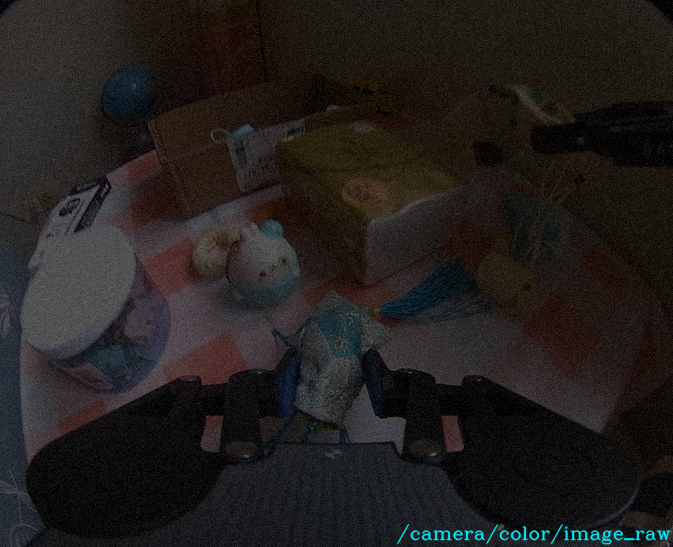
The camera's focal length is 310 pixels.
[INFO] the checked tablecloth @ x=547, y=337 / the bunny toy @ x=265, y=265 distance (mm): 200
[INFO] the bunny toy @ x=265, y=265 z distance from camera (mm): 182
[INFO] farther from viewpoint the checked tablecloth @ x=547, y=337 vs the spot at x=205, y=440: checked tablecloth @ x=547, y=337
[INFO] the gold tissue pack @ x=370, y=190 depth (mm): 192
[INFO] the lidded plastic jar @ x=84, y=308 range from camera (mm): 132
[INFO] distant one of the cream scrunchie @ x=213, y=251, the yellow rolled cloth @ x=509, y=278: cream scrunchie
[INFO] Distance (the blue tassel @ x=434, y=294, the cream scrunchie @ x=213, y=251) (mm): 167
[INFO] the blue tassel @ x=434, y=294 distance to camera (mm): 212
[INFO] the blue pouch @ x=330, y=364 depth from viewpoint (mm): 131
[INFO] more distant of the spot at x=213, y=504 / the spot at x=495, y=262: spot at x=495, y=262
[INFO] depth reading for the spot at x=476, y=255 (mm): 236
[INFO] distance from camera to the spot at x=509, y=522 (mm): 36
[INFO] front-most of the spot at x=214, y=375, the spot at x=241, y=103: spot at x=214, y=375
